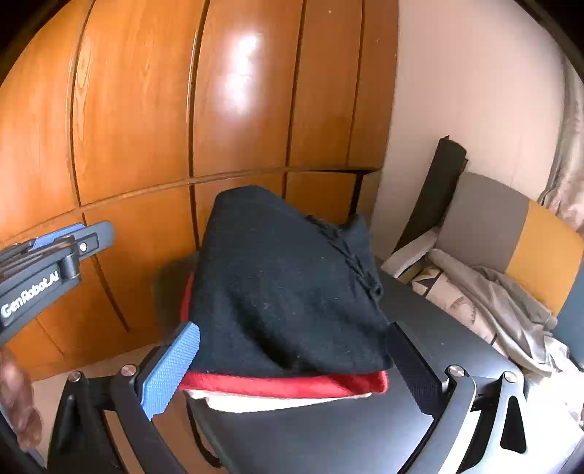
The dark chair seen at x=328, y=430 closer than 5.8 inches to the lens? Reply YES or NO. NO.
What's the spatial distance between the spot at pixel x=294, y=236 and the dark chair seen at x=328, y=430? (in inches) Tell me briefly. ~10.9 inches
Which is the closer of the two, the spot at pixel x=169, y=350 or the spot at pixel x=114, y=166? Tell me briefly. Should be the spot at pixel x=169, y=350.
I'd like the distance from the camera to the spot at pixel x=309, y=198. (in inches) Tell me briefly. 39.8 inches, roughly.
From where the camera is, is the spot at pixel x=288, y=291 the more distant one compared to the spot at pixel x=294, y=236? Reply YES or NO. NO.
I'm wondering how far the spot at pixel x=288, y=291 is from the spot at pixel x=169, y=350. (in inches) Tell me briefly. Looks like 5.1 inches.
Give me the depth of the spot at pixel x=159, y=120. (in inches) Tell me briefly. 19.0 inches from the camera.
